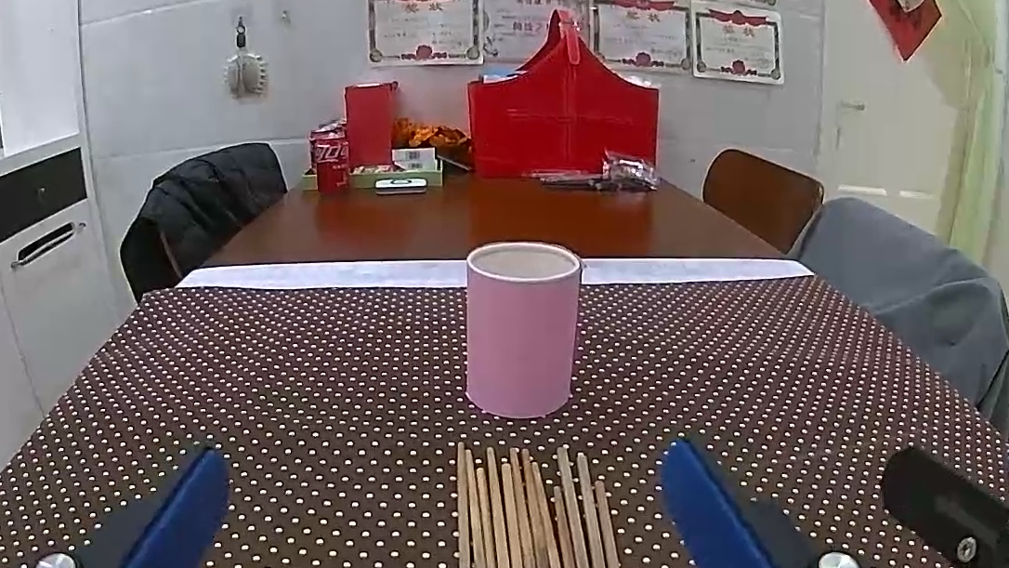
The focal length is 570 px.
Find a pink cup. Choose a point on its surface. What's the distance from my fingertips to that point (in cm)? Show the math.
Where the fingertips would meet: at (442, 440), depth ≈ 13.1 cm
Pink cup: at (518, 287), depth ≈ 36.7 cm
Forward = object depth − fingertip depth = 36.7 − 13.1 = 23.6 cm
Right of the fingertips ≈ 4.9 cm
Down from the fingertips ≈ -3.7 cm
Total distance = √(forward² + right² + down²) = √(23.6² + 4.9² + (-3.7)²) = 24.4 cm
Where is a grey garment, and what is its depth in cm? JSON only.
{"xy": [931, 296], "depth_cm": 50.8}
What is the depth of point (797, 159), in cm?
136.8
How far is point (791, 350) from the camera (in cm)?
46.7
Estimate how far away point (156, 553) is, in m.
0.077
